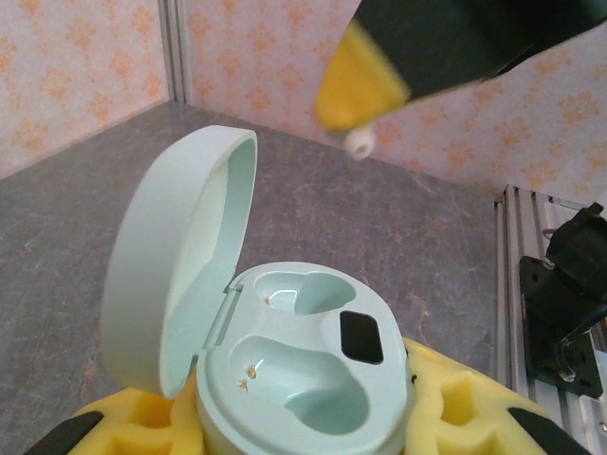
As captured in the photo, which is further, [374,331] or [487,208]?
[487,208]

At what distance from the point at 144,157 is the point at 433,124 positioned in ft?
1.713

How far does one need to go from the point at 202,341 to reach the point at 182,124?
74.1cm

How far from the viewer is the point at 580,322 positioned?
404mm

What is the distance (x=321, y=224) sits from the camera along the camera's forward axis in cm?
54.7

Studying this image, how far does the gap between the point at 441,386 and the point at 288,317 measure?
3.2cm

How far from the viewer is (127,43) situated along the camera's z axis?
0.703 m

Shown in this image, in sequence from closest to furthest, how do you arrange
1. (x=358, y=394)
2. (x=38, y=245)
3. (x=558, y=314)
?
(x=358, y=394) < (x=558, y=314) < (x=38, y=245)

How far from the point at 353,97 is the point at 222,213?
3.15 inches

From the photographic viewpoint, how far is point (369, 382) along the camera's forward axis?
65 mm

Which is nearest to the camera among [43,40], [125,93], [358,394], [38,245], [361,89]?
[358,394]

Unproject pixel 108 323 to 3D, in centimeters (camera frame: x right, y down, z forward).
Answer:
(-2.7, 1.4, 5.2)

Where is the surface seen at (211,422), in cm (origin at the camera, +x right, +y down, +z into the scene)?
(-1.3, 2.9, 5.6)

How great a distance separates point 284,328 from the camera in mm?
75

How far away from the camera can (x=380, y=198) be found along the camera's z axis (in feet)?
2.019

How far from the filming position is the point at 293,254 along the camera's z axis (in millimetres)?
492

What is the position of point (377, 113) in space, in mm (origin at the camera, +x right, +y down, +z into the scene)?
(30, -44, 143)

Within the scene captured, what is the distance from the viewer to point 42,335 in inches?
14.38

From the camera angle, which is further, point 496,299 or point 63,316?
point 496,299

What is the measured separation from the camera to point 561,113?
1.971 ft

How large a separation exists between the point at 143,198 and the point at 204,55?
2.781 feet

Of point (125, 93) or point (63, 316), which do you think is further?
point (125, 93)

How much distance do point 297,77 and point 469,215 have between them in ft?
1.378
